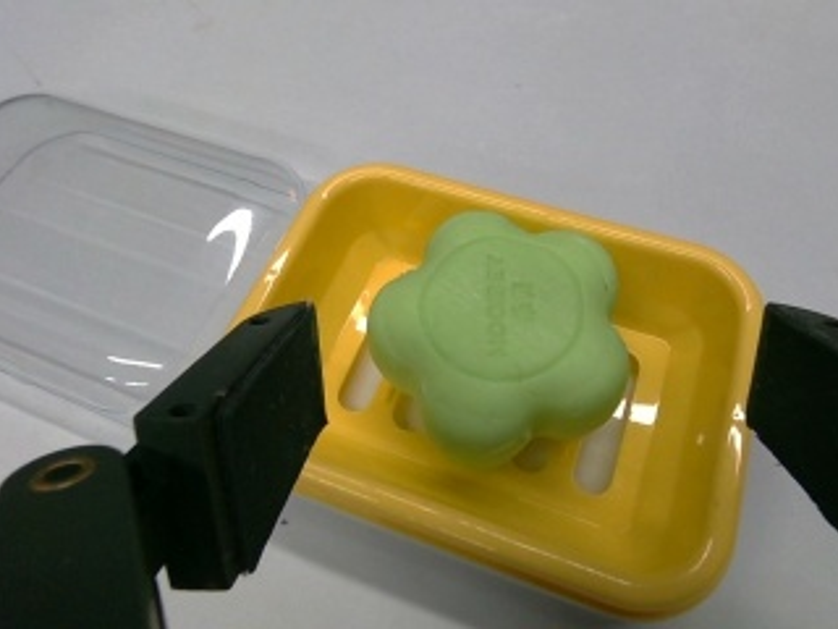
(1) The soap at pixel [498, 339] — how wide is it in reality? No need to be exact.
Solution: 59 mm or so.
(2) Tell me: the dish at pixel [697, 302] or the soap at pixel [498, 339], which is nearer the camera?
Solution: The soap sits closer.
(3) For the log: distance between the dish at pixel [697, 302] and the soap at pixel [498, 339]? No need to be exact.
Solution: Best guess: 63 mm.
